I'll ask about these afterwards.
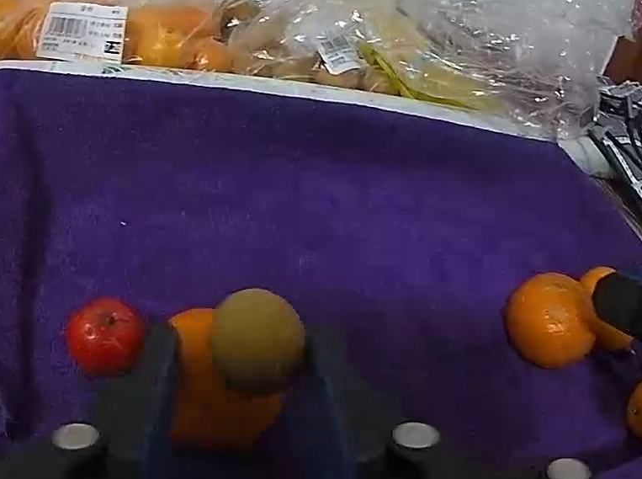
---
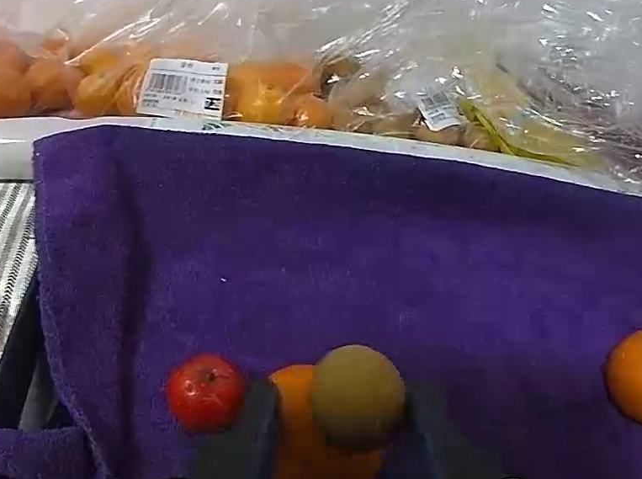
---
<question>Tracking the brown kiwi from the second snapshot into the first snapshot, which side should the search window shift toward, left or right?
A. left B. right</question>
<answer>A. left</answer>
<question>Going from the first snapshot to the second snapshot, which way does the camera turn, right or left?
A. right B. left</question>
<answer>B. left</answer>
